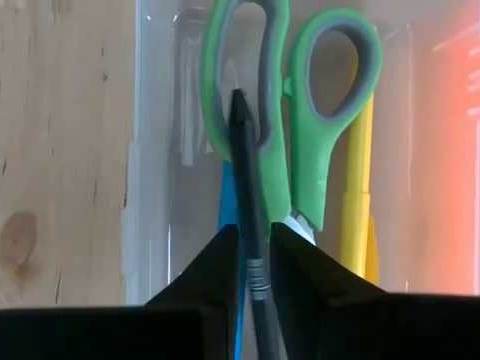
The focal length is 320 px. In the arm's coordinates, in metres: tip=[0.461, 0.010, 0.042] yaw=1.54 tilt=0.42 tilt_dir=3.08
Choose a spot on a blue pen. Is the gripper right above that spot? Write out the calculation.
Blue pen: pixel (230, 200)
Going straight down, the gripper lands at: (252, 235)
Offset right in the image ≈ -0.006 m
Offset up in the image ≈ 0.012 m
Image right, in the arm's axes = (cos(yaw), sin(yaw)) = (cos(1.54), sin(1.54)) = (0.031, 1.000)
Image up, in the arm's axes = (-sin(yaw), cos(yaw)) = (-1.000, 0.031)
Move = offset right × image right + offset up × image up = -0.006 × (0.031, 1.000) + 0.012 × (-1.000, 0.031) = (-0.012, -0.006) m
New position = tip + move = (0.461, 0.010) + (-0.012, -0.006) = (0.449, 0.004) m
Distance to move = √((-0.012)² + (-0.006)²) = 0.013 m
Lined up (within 0.02 m)? 0.013 < 0.02, so yes
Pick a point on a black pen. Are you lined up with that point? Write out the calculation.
Black pen: pixel (244, 171)
Going straight down, the gripper lands at: (252, 235)
Offset right in the image ≈ -0.002 m
Offset up in the image ≈ 0.022 m
Image right, in the arm's axes = (cos(yaw), sin(yaw)) = (cos(1.54), sin(1.54)) = (0.031, 1.000)
Image up, in the arm's axes = (-sin(yaw), cos(yaw)) = (-1.000, 0.031)
Move = offset right × image right + offset up × image up = -0.002 × (0.031, 1.000) + 0.022 × (-1.000, 0.031) = (-0.022, -0.001) m
New position = tip + move = (0.461, 0.010) + (-0.022, -0.001) = (0.439, 0.009) m
Distance to move = √((-0.022)² + (-0.001)²) = 0.022 m
Lined up (within 0.02 m)? 0.022 ≥ 0.02, so no
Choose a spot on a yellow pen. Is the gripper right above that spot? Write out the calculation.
Yellow pen: pixel (355, 200)
Going straight down, the gripper lands at: (252, 235)
Offset right in the image ≈ 0.048 m
Offset up in the image ≈ 0.011 m
Image right, in the arm's axes = (cos(yaw), sin(yaw)) = (cos(1.54), sin(1.54)) = (0.031, 1.000)
Image up, in the arm's axes = (-sin(yaw), cos(yaw)) = (-1.000, 0.031)
Move = offset right × image right + offset up × image up = 0.048 × (0.031, 1.000) + 0.011 × (-1.000, 0.031) = (-0.010, 0.048) m
New position = tip + move = (0.461, 0.010) + (-0.010, 0.048) = (0.451, 0.058) m
Distance to move = √((-0.010)² + 0.048²) = 0.049 m
Lined up (within 0.02 m)? 0.049 ≥ 0.02, so no
